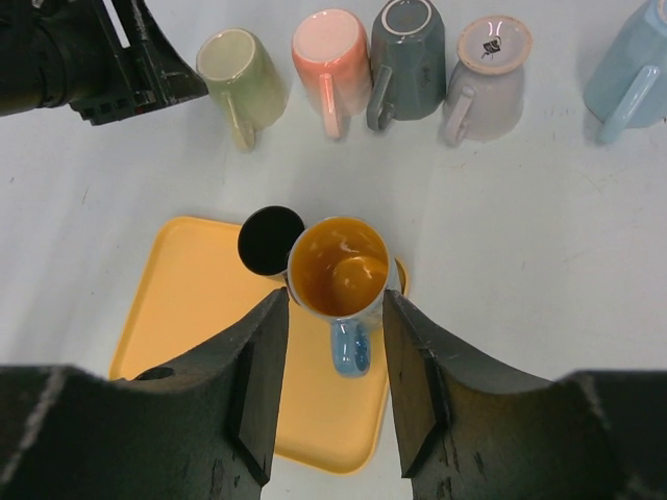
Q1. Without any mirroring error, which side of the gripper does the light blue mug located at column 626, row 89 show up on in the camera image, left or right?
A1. right

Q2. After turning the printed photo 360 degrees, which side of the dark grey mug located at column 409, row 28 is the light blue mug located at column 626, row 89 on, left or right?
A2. right

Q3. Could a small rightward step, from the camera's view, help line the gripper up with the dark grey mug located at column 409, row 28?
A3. yes

